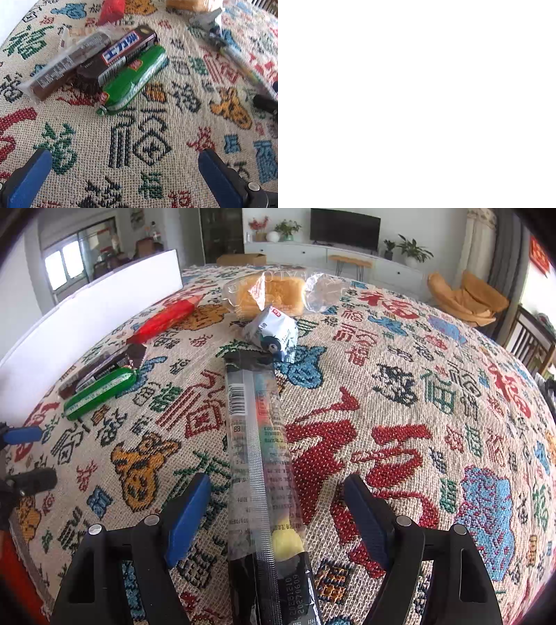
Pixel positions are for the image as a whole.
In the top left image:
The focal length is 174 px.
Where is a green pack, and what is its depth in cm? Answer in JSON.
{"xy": [136, 78], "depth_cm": 15.0}
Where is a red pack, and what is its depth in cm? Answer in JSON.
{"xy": [113, 4], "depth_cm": 20.9}
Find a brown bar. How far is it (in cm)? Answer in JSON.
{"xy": [68, 63], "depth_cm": 15.0}
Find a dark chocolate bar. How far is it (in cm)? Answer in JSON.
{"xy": [119, 52], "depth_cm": 16.0}
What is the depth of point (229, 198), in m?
0.06
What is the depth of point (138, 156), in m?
0.13
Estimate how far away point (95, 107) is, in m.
0.15
